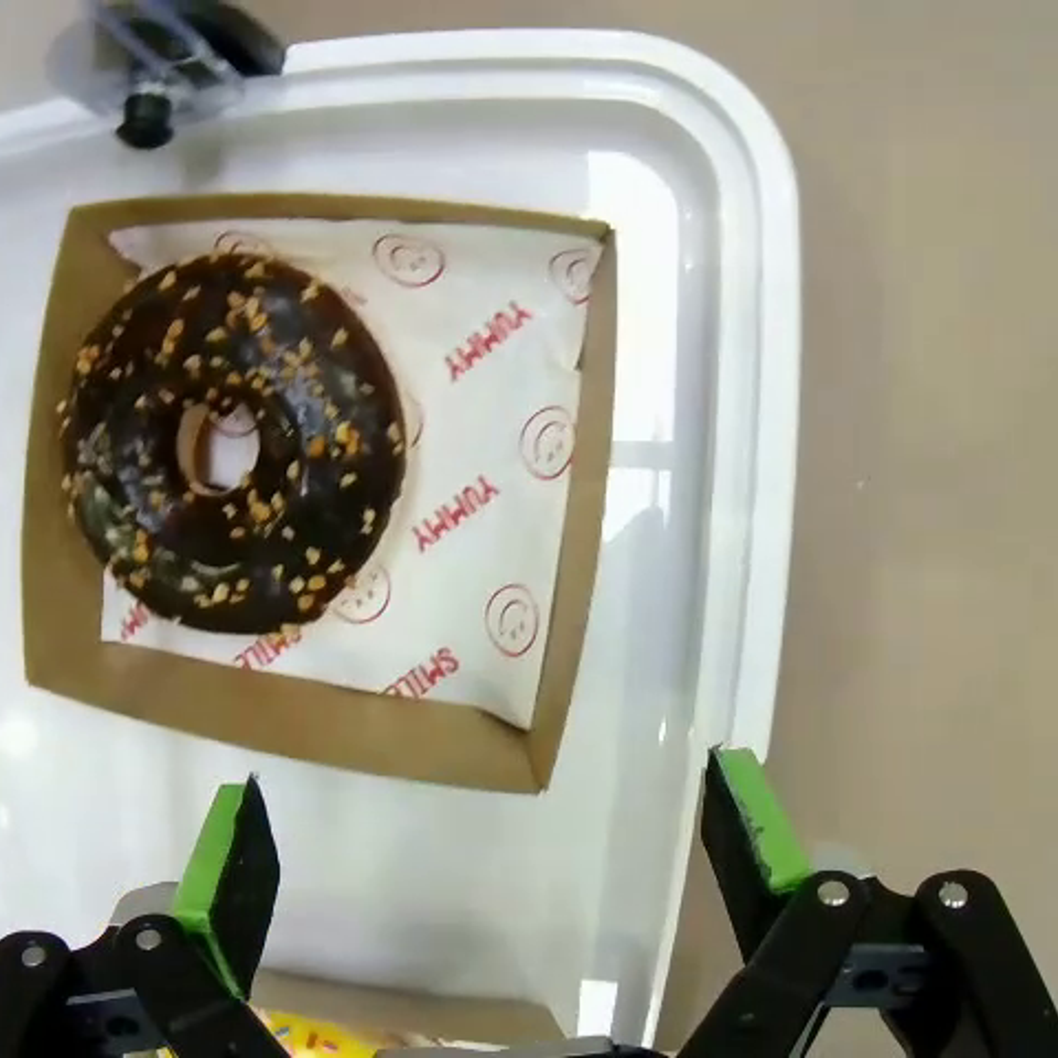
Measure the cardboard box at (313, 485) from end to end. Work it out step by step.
Actual span ≈ 13.5 cm
Edges: (282, 755), (348, 197)
Apparent span = sqrt((348 - 282)^2 + (755 - 197)^2) = 562 px
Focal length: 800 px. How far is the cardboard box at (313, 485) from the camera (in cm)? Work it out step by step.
Depth = focal length * actual span / apparent span = 800 * 13.5 / 562 = 19.2 cm
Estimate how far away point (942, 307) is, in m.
0.187
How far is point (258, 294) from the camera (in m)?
0.170
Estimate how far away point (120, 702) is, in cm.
19.5
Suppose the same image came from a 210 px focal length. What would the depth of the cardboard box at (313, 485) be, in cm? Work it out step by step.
Depth = focal length * actual span / apparent span = 210 * 13.5 / 562 = 5.0 cm
